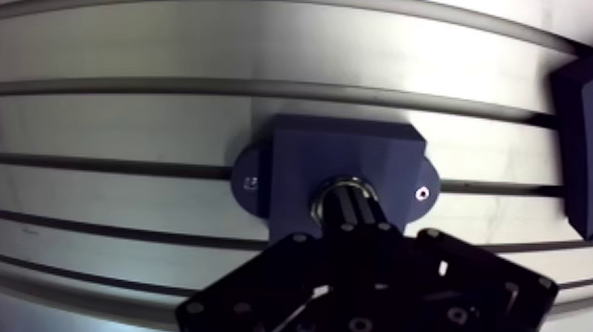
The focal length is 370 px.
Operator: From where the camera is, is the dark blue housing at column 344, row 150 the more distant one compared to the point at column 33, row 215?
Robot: no
